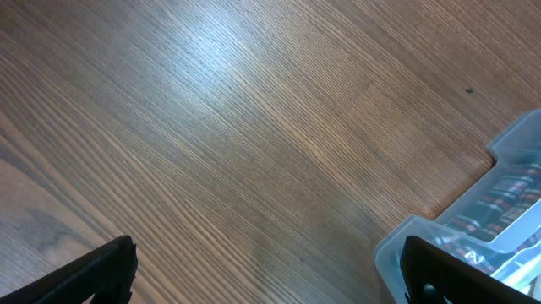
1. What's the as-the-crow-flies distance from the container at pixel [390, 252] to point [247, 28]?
27.9 cm
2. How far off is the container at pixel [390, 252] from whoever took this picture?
29.3 cm
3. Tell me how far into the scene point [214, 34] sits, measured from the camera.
27.8 cm
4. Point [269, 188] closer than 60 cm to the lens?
yep
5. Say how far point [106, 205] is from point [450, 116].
37.5 cm
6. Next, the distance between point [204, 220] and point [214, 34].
19.4 cm
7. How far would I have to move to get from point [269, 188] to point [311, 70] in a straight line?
13.0 cm
